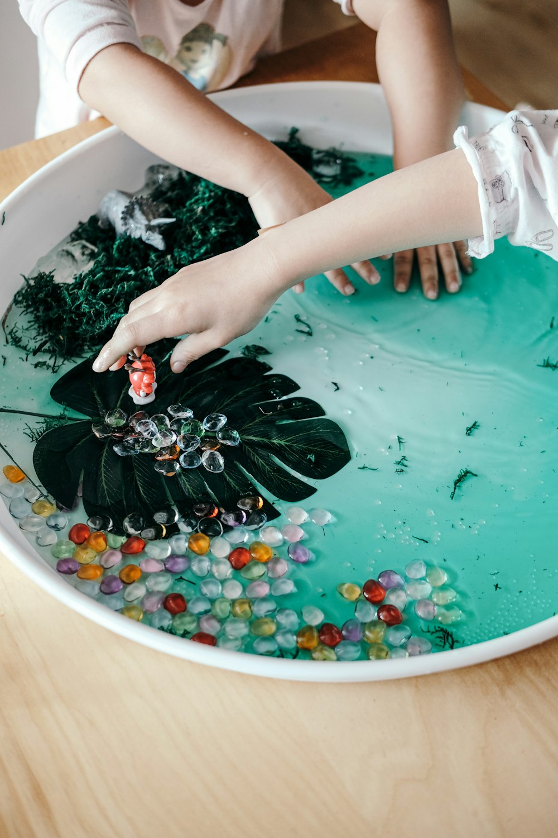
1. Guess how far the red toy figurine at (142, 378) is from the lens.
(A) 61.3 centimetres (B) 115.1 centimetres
A
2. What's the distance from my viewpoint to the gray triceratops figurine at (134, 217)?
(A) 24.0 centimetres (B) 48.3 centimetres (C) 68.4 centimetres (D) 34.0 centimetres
C
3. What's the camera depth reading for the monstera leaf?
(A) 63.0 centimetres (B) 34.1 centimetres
A
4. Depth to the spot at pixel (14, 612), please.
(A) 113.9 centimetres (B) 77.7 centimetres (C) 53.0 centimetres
C
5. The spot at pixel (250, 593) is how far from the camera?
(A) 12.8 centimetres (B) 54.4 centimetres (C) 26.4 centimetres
B
